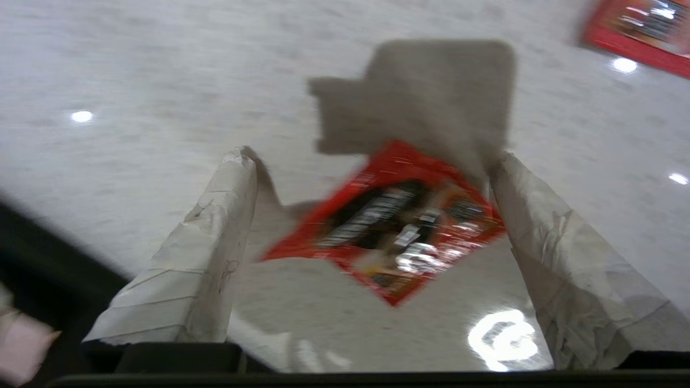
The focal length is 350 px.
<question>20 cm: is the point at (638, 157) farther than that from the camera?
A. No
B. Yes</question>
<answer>A. No</answer>
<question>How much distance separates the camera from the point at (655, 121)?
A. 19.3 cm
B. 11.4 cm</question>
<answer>B. 11.4 cm</answer>
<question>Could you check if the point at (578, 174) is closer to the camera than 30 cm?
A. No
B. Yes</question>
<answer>B. Yes</answer>
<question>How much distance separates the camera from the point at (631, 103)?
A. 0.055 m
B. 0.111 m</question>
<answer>B. 0.111 m</answer>
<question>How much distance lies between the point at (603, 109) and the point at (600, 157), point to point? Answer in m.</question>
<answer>0.019 m</answer>
